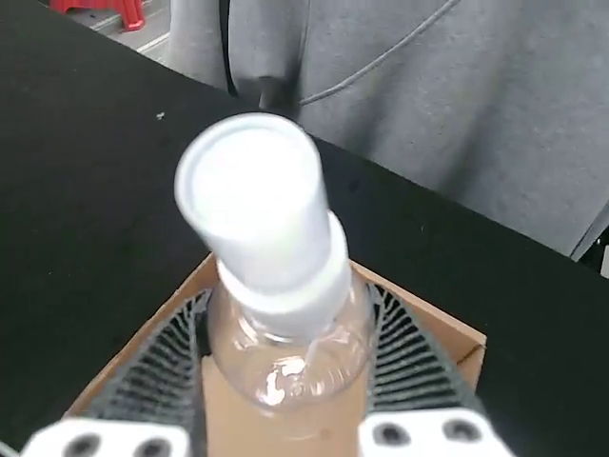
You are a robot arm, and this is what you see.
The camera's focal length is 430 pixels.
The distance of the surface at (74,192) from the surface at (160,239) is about 8.0 cm.
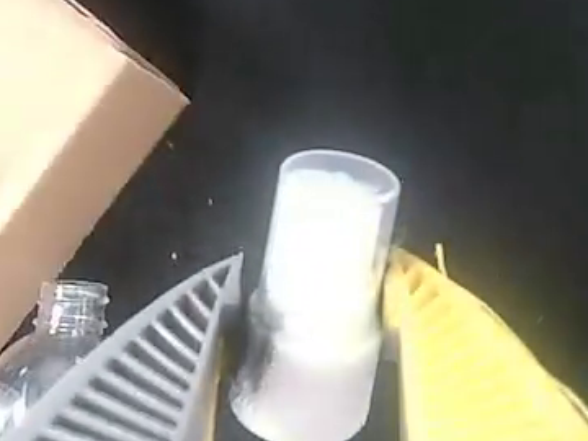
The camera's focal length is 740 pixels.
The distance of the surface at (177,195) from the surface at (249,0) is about 7.1 cm.
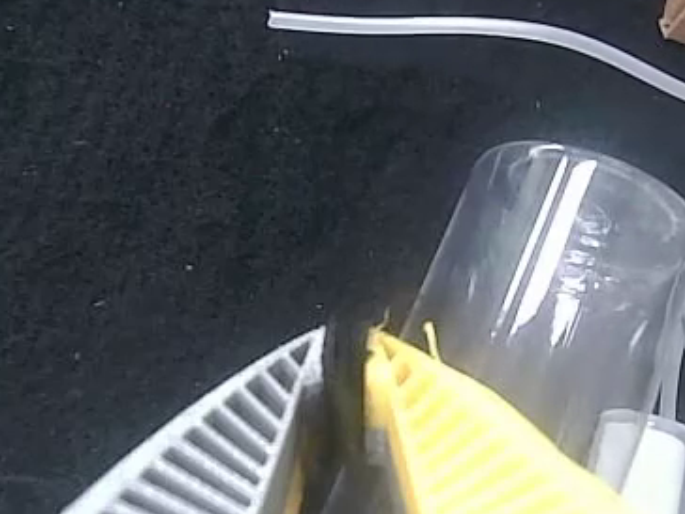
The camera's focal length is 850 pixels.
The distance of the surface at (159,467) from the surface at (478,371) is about 5.4 cm.
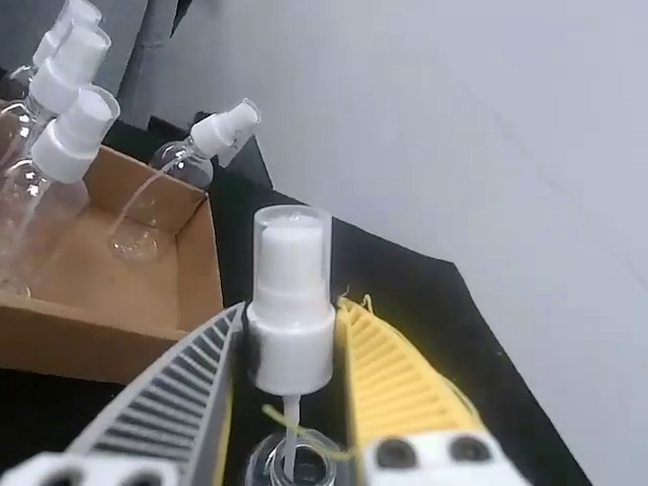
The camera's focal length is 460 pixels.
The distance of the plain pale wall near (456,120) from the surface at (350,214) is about 30.2 cm.
